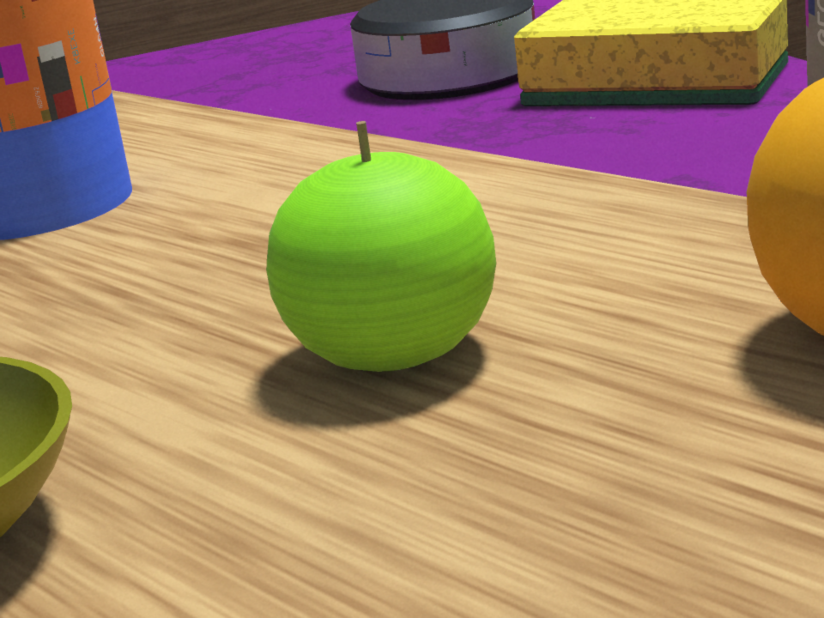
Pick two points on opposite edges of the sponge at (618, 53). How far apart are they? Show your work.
True span ≈ 11.5 cm
Opposite edges: (516, 53), (787, 53)
Apparent span = 787 − 516 = 271 px
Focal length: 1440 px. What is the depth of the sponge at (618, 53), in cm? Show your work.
Depth = focal length × true span / apparent span = 1440 × 11.5 / 271 = 61.1 cm
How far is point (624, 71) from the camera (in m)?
0.58
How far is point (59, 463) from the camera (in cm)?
35.7
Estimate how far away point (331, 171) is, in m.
0.37
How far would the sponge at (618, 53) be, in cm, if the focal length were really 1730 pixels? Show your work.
Depth = focal length × true span / apparent span = 1730 × 11.5 / 271 = 73.4 cm
